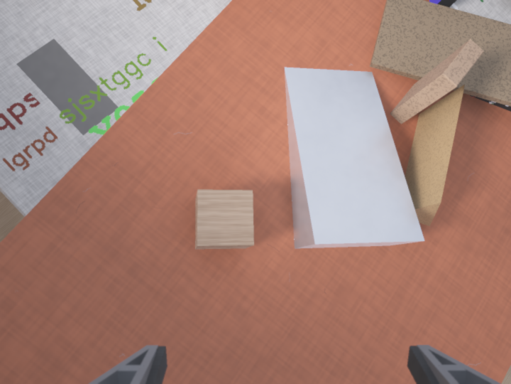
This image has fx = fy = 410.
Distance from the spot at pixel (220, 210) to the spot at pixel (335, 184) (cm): 9.6 cm
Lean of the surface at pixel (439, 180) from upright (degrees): 0°
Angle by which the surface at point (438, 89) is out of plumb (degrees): 0°
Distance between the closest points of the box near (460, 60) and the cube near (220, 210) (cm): 16.8 cm
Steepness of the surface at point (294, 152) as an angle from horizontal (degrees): 90°
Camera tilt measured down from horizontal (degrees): 75°
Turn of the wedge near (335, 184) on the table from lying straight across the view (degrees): 88°
